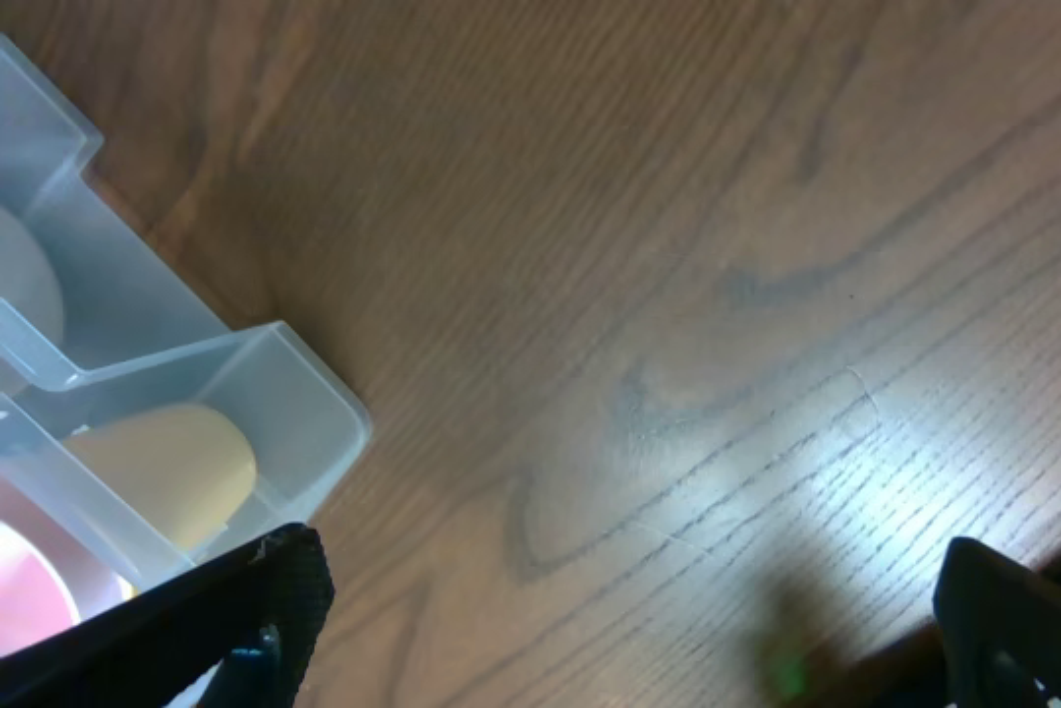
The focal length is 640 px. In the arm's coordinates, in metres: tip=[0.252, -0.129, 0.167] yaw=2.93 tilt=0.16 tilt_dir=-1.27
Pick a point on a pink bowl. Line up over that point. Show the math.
Pink bowl: at (36, 606)
Where the gripper would land: (660, 315)
Error right in the image ≈ -0.197 m
Error up in the image ≈ -0.078 m
Image right, in the arm's axes = (cos(yaw), sin(yaw)) = (cos(2.93), sin(2.93)) = (-0.978, 0.210)
Image up, in the arm's axes = (-sin(yaw), cos(yaw)) = (-0.210, -0.978)
Move = error right × image right + error up × image up = -0.197 × (-0.978, 0.210) + (-0.078) × (-0.210, -0.978) = (0.209, 0.035) m
Goal = tip + move = (0.252, -0.129) + (0.209, 0.035) = (0.461, -0.094) m
Distance to move = √(0.209² + 0.035²) = 0.212 m
Lined up already (within 0.02 m)? 0.212 ≥ 0.02, so no
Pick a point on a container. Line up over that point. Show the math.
Container: at (142, 354)
Where the gripper would land: (660, 315)
Error right in the image ≈ -0.242 m
Error up in the image ≈ -0.026 m
Image right, in the arm's axes = (cos(yaw), sin(yaw)) = (cos(2.93), sin(2.93)) = (-0.978, 0.210)
Image up, in the arm's axes = (-sin(yaw), cos(yaw)) = (-0.210, -0.978)
Move = error right × image right + error up × image up = -0.242 × (-0.978, 0.210) + (-0.026) × (-0.210, -0.978) = (0.242, -0.025) m
Goal = tip + move = (0.252, -0.129) + (0.242, -0.025) = (0.494, -0.154) m
Distance to move = √(0.242² + (-0.025)²) = 0.243 m
Lined up already (within 0.02 m)? 0.243 ≥ 0.02, so no
